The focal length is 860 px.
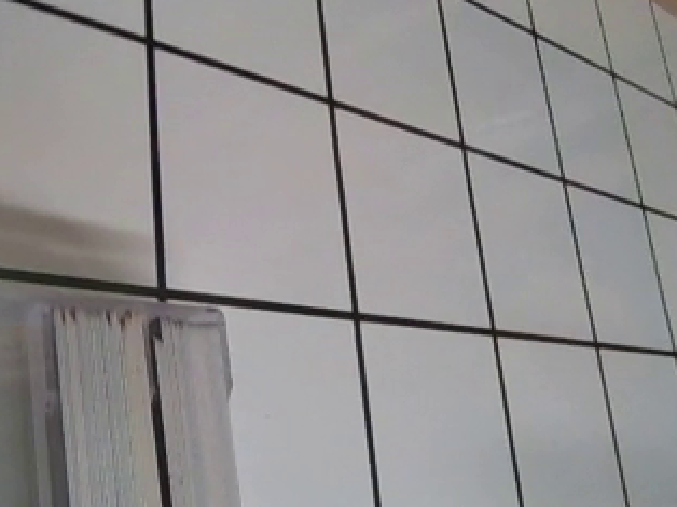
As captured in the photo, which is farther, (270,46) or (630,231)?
(630,231)

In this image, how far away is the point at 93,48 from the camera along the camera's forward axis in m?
0.302

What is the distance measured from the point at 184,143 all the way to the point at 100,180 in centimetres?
4.4

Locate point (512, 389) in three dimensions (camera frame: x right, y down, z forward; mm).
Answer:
(84, 67, 436)

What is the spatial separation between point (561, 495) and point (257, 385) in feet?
0.657

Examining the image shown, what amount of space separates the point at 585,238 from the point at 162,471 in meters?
0.387

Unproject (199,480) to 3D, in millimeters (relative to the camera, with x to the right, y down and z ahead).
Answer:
(-36, 58, 216)

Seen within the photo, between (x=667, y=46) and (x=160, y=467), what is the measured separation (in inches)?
25.50

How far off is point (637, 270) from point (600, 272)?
5.0 cm

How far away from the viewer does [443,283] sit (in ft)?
1.373

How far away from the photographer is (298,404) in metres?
0.329

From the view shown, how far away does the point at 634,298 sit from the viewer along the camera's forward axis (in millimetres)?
562

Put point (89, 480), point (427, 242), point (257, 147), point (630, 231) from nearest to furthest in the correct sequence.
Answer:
point (89, 480)
point (257, 147)
point (427, 242)
point (630, 231)

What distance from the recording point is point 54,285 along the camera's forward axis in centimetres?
26.5

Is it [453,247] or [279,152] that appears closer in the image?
[279,152]

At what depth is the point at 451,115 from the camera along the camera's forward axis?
466mm

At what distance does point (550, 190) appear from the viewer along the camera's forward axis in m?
0.522

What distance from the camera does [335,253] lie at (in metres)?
0.368

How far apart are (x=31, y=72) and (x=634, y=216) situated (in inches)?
17.18

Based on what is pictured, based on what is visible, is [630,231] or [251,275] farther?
[630,231]

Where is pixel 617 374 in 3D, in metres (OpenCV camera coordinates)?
(0.158, 0.069, 0.518)

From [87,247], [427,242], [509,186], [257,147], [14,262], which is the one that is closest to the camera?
[14,262]

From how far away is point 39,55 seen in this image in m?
0.284
